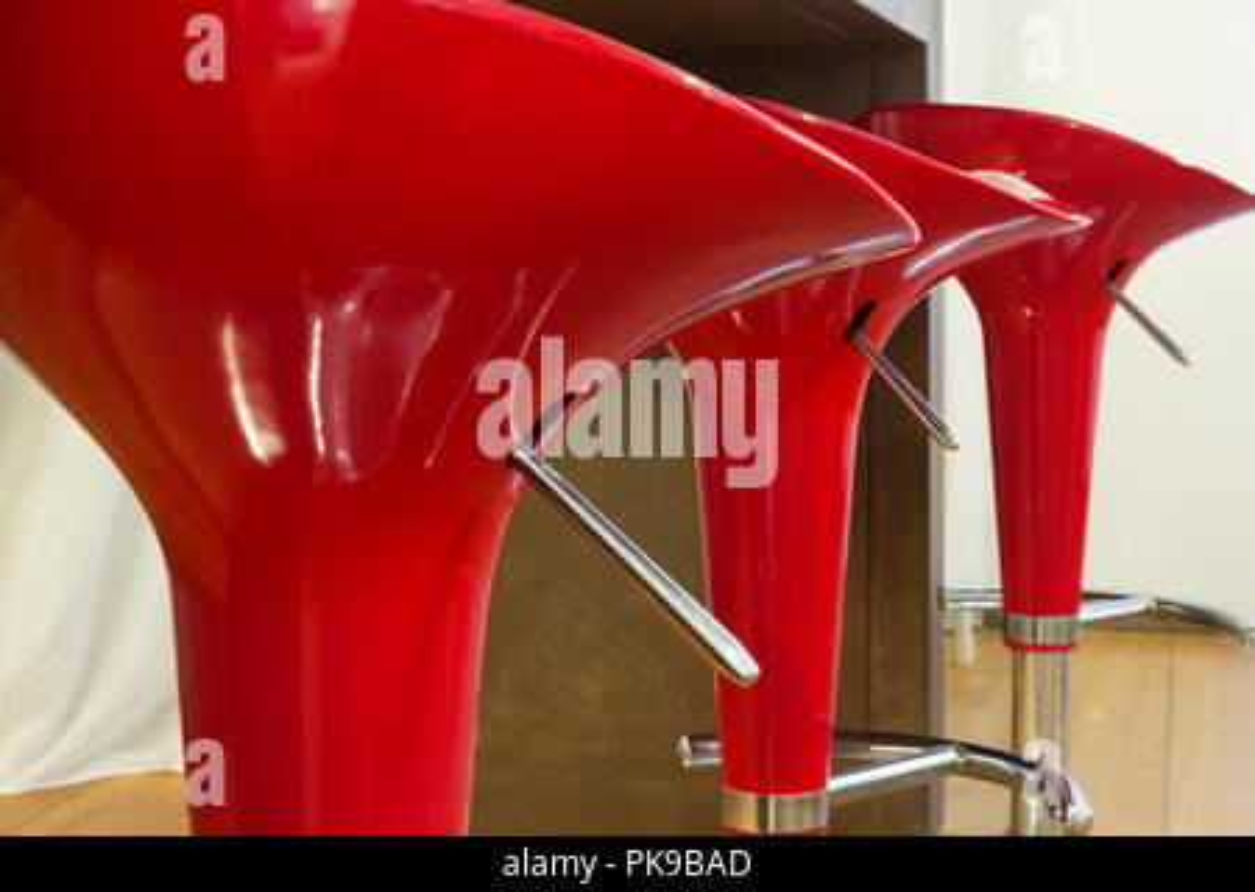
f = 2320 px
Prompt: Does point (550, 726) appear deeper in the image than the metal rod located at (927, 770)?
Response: Yes

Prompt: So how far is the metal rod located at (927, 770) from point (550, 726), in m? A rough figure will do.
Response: Around 0.48 metres

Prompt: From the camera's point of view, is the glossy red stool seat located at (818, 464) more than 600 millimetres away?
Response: Yes

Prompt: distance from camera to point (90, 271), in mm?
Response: Around 878 millimetres

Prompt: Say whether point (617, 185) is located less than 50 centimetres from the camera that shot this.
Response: No

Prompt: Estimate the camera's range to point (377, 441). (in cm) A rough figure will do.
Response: Around 90 centimetres

